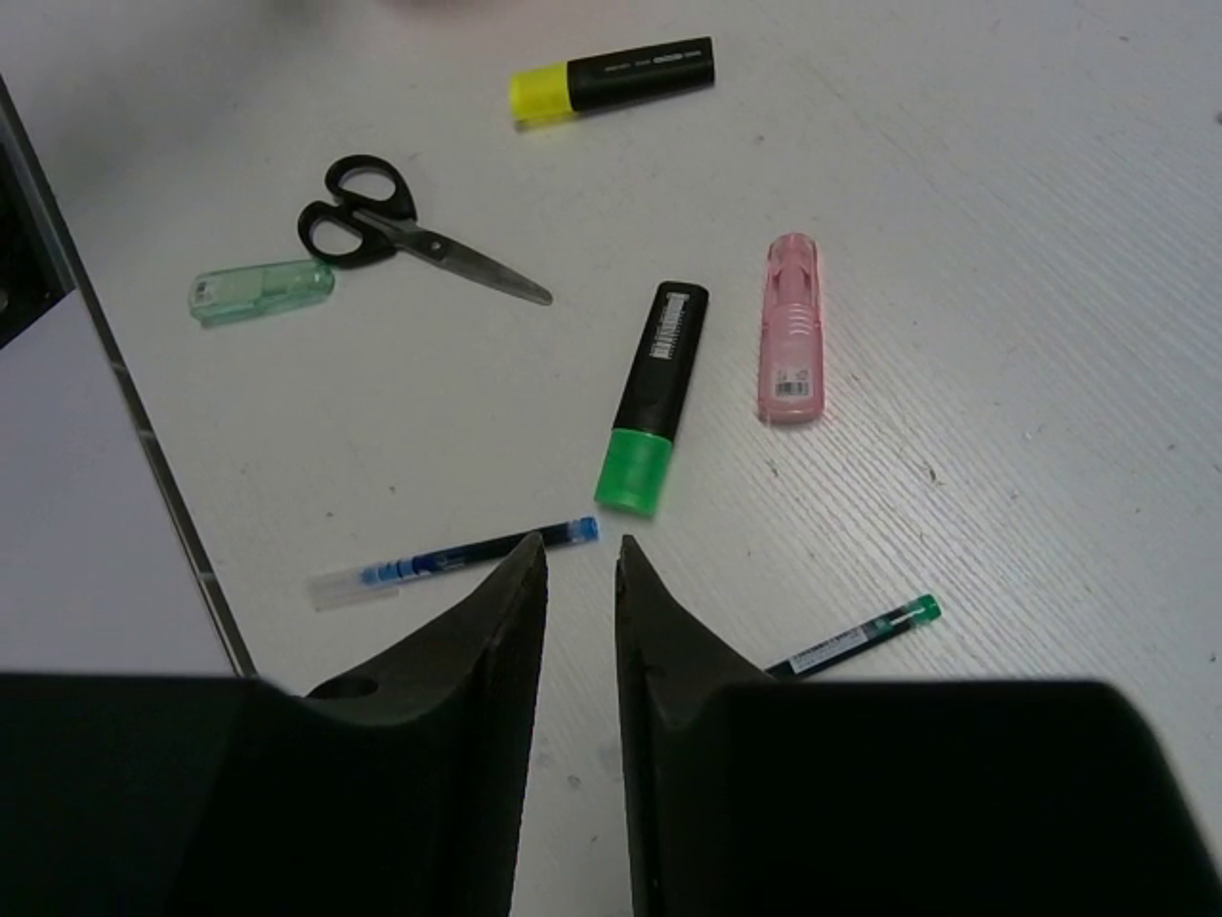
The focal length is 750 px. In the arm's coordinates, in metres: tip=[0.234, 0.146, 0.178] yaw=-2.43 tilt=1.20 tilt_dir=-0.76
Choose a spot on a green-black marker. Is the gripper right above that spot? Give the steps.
Green-black marker: at (655, 392)
Where the gripper would land: (697, 630)
Offset right in the picture ≈ -0.013 m
Offset up in the picture ≈ 0.098 m
Picture right, in the arm's axes = (cos(yaw), sin(yaw)) = (cos(-2.43), sin(-2.43)) = (-0.757, -0.653)
Picture up, in the arm's axes = (-sin(yaw), cos(yaw)) = (0.653, -0.757)
Move = offset right × picture right + offset up × picture up = -0.013 × (-0.757, -0.653) + 0.098 × (0.653, -0.757) = (0.074, -0.066) m
Target = tip + move = (0.234, 0.146) + (0.074, -0.066) = (0.308, 0.080) m
Distance to move = √(0.074² + (-0.066)²) = 0.099 m
Lined up (within 0.02 m)? 0.099 ≥ 0.02, so no
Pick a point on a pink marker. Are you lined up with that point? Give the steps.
Pink marker: at (791, 333)
Where the gripper would land: (697, 630)
Offset right in the picture ≈ 0.045 m
Offset up in the picture ≈ 0.120 m
Picture right, in the arm's axes = (cos(yaw), sin(yaw)) = (cos(-2.43), sin(-2.43)) = (-0.757, -0.653)
Picture up, in the arm's axes = (-sin(yaw), cos(yaw)) = (0.653, -0.757)
Move = offset right × picture right + offset up × picture up = 0.045 × (-0.757, -0.653) + 0.120 × (0.653, -0.757) = (0.044, -0.120) m
Target = tip + move = (0.234, 0.146) + (0.044, -0.120) = (0.278, 0.026) m
Distance to move = √(0.044² + (-0.120)²) = 0.128 m
Lined up (within 0.02 m)? 0.128 ≥ 0.02, so no
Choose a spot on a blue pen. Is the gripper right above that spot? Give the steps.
Blue pen: at (375, 581)
Where the gripper would land: (697, 630)
Offset right in the picture ≈ -0.147 m
Offset up in the picture ≈ 0.024 m
Picture right, in the arm's axes = (cos(yaw), sin(yaw)) = (cos(-2.43), sin(-2.43)) = (-0.757, -0.653)
Picture up, in the arm's axes = (-sin(yaw), cos(yaw)) = (0.653, -0.757)
Move = offset right × picture right + offset up × picture up = -0.147 × (-0.757, -0.653) + 0.024 × (0.653, -0.757) = (0.127, 0.078) m
Target = tip + move = (0.234, 0.146) + (0.127, 0.078) = (0.361, 0.224) m
Distance to move = √(0.127² + 0.078²) = 0.149 m
Lined up (within 0.02 m)? 0.149 ≥ 0.02, so no
